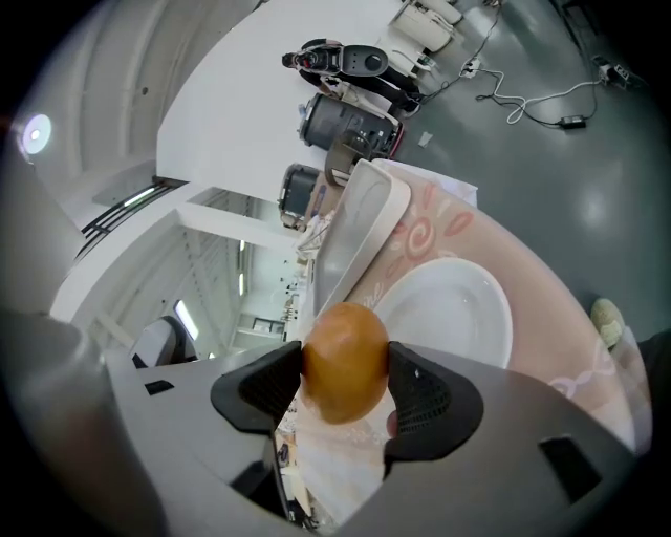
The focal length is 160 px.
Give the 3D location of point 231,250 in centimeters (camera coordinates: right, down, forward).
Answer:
(-312.8, -47.8, 395.3)

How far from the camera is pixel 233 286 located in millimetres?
4538

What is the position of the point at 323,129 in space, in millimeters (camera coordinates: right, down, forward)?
(-173, -1334, 1244)

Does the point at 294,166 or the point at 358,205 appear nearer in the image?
the point at 358,205

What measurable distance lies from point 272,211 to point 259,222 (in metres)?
3.341

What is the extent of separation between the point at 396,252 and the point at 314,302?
0.250 metres

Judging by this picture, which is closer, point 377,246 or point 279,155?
point 377,246

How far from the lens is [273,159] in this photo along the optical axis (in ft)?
6.139

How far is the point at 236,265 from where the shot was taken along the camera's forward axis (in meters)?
4.504

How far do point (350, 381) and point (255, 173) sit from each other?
2.669 metres

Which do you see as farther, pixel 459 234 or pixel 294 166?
pixel 294 166

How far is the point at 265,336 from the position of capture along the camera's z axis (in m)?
4.804

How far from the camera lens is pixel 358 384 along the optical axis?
72mm

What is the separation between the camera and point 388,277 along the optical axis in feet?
0.560

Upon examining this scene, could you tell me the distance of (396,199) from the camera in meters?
0.154

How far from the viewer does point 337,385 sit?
73mm

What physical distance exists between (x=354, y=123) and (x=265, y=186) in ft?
5.070

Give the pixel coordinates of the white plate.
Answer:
[453,313]
